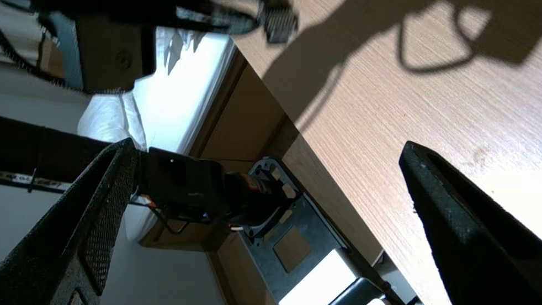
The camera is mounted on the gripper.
Range to the surface at 372,175? Use a full sentence.
=> From where the picture was taken, the surface at 372,175 is about 0.374 meters away.
Tell which is farther away: the surface at 474,73 or the surface at 352,115. Use a full sentence.
=> Ranking the surface at 474,73 and the surface at 352,115 by depth, the farther comes out as the surface at 352,115.
Distance from camera to the surface at 415,47: does it exceed 0.78 meters? True or false?
=> false
Depth estimate for the surface at 366,45, please. Use a full sentence.
=> The camera is separated from the surface at 366,45 by 0.394 meters.
Find the depth of the surface at 339,302. Use a full sentence.
=> The surface at 339,302 has a depth from the camera of 0.472 meters.
Measure how far the surface at 474,73 and the surface at 415,47 are from each other. Use a full sentence.
=> Measured point to point, the surface at 474,73 and the surface at 415,47 are 0.062 meters apart.
The surface at 371,177 is how far from the camera? Use a full sentence.
=> The distance from the camera to the surface at 371,177 is 0.374 meters.
Can you estimate how far the surface at 339,302 is from the surface at 372,175? Use a full sentence.
=> The straight-line distance between the surface at 372,175 and the surface at 339,302 is 0.199 meters.
